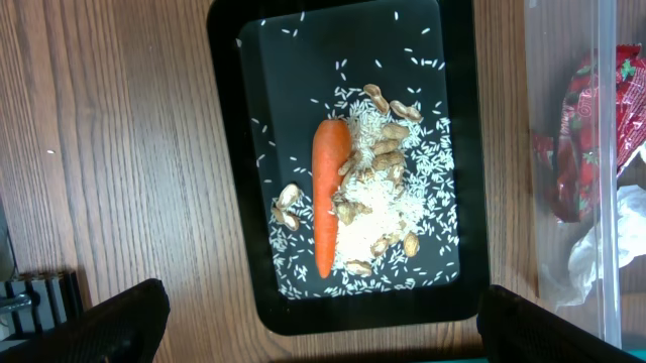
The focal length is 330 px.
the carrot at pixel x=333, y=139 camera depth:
10.0 inches
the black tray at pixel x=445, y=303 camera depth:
11.4 inches
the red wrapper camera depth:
9.3 inches
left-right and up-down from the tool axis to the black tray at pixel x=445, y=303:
4.3 inches to the right; 6.0 inches down
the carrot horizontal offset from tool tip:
0.3 inches to the right
